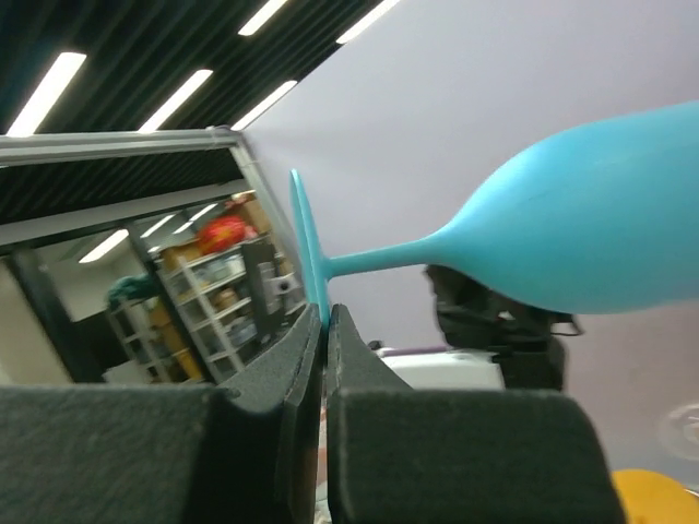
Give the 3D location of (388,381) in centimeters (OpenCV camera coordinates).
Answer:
(0.8, 2.3, 8.1)

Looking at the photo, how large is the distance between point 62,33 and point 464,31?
6.748 feet

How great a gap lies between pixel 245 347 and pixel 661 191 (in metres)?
4.529

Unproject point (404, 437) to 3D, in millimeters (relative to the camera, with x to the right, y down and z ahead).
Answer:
(4, 13, 31)

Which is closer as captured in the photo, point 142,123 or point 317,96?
point 317,96

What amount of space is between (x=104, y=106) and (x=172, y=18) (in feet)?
2.566

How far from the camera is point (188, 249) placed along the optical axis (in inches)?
172.04

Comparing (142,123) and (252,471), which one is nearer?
(252,471)

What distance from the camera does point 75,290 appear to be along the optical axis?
3863 mm

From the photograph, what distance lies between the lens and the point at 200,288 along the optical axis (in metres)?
4.273

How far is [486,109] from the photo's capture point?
27.74 inches

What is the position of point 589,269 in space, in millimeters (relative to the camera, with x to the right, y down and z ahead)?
(78, 3, 135)

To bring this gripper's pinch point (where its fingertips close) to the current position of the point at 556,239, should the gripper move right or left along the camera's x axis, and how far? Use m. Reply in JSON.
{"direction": "right", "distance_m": 0.074}

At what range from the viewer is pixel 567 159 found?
138 mm

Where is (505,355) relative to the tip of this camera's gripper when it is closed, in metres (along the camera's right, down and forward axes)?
(0.175, 0.083, 0.300)

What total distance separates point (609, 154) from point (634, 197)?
16 millimetres

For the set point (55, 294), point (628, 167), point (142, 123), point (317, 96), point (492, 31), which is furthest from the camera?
point (55, 294)

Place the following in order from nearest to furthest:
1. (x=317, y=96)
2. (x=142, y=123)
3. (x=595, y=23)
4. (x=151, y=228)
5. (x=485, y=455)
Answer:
(x=485, y=455) < (x=595, y=23) < (x=317, y=96) < (x=142, y=123) < (x=151, y=228)

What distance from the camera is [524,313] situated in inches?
13.15

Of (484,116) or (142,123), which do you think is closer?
(484,116)

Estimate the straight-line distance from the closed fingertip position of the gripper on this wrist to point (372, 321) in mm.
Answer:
787

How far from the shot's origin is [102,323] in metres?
3.990

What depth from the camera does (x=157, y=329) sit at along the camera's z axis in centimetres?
419.3

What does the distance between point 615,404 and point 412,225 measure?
485 millimetres

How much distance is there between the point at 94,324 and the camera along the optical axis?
393.7 cm

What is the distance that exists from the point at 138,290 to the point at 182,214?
935 millimetres

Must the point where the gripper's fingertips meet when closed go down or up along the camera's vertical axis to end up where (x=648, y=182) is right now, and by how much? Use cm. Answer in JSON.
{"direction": "up", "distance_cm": 4.2}
